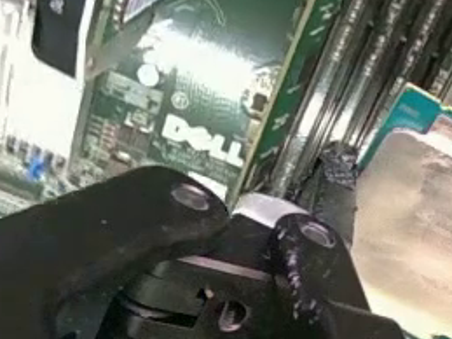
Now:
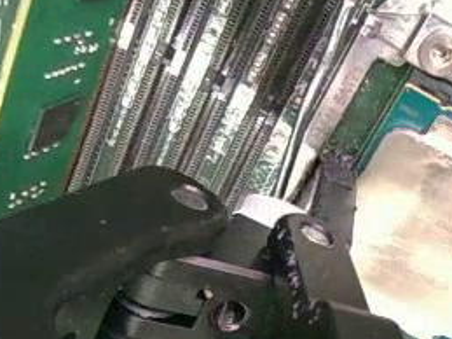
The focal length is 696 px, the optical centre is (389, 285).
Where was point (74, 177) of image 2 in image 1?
[297, 114]
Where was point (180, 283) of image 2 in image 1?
on the gripper
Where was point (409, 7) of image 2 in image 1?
out of view
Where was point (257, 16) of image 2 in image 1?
out of view
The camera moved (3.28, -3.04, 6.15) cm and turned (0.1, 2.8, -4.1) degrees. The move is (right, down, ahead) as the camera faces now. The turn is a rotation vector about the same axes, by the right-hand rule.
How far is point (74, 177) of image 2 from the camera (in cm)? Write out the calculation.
In image 1: (297, 114)
Lens distortion: small
Without the rotation = (297, 114) rotated by (-0.1, -2.8, 4.1) degrees = (275, 107)
Shift in x = 275 − 74 = 201 px
Pixels from centre = 275 − 389 = -114 px
Depth = (focal length × move right − pixels from centre × move ahead) ÷ shift = (696 × 3.28 − (-114) × 6.15) ÷ 201 = (2282.88 − (-701.1)) ÷ 201 = 2983.98 ÷ 201 = 14.8 cm
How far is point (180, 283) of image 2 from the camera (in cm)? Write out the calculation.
In image 1: it moves with the camera, so can't triangulate
Depth ≈ 9.9 cm
